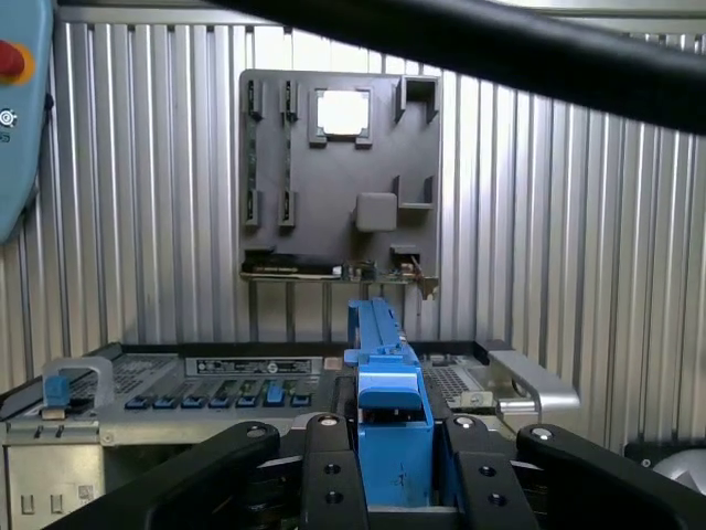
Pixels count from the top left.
The spot at pixel <670, 396> lies at roughly 488 mm from the camera.
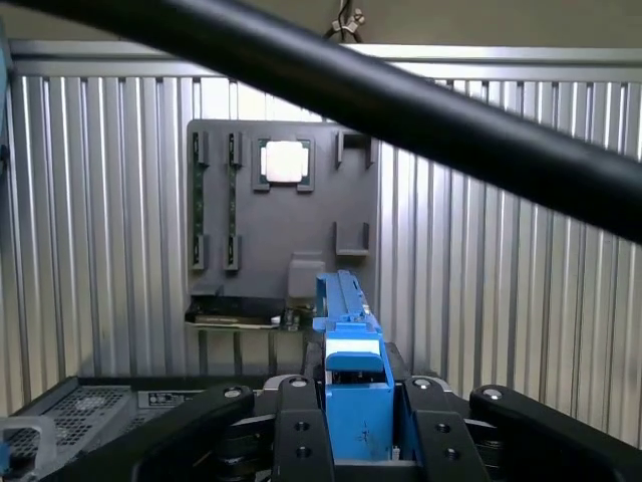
The spot at pixel <443, 234> lies at roughly 451 mm from the camera.
